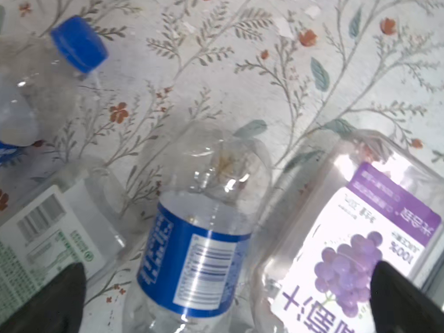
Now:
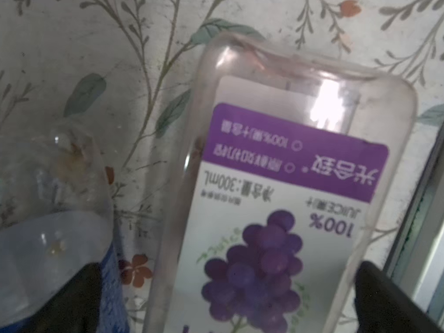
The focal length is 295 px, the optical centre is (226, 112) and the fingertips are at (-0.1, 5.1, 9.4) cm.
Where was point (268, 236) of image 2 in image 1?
[364, 245]
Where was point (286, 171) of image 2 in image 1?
[386, 210]
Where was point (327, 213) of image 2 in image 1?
[401, 244]
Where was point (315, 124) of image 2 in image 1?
[408, 191]
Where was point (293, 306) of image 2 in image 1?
[364, 299]
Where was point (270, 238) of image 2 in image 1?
[365, 247]
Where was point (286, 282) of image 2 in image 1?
[365, 280]
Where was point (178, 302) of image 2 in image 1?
[297, 268]
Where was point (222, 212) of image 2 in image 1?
[345, 220]
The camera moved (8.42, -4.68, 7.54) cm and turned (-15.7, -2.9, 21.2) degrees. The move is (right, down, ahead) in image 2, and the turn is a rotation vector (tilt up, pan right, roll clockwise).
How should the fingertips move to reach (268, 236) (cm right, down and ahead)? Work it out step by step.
Match in image 1: (364, 245)
Lens distortion: small
With the camera's turn undone = (364, 245) rotated by (15.7, 2.9, -21.2) degrees = (397, 102)
Parallax in y = 102 - 236 = -134 px
Pixels from centre = 102 - 112 = -10 px
Depth = (focal length * move down - pixels from centre * move ahead) / parallax = (295 * (-4.68) - (-10) * 7.54) / (-134) = (-1380.6 - (-75.4)) / (-134) = -1305.2 / (-134) = 9.7 cm
Right of the camera ≈ 1.4 cm
Down from the camera ≈ 3.8 cm
Offset = (right, down, depth) - fingertips = (1.4, 3.8, 9.7) - (-0.1, 5.1, 9.4) = (1.5, -1.3, 0.3) cm
Between the fingers? maybe
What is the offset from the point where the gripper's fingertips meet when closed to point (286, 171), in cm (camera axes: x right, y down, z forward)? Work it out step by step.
Match in image 1: (386, 210)
Lens distortion: small
With the camera's turn undone = (386, 210) rotated by (15.7, 2.9, -21.2) degrees = (412, 63)
Parallax in x = 412 - 286 = 126 px
Pixels from centre = 412 - 226 = 186 px
Depth = (focal length * move right - pixels from centre * move ahead) / parallax = (295 * 8.42 - 186 * 7.54) / 126 = (2483.9 - 1402.44) / 126 = 1081.46 / 126 = 8.6 cm
Right of the camera = (x - centre x) * depth / focal length = (286 - 226) * 8.6 / 295 = 1.7 cm
Down from the camera = (y - centre y) * depth / focal length = (171 - 112) * 8.6 / 295 = 1.7 cm
Offset = (right, down, depth) - fingertips = (1.7, 1.7, 8.6) - (-0.1, 5.1, 9.4) = (1.8, -3.4, -0.8) cm
Between the fingers? no
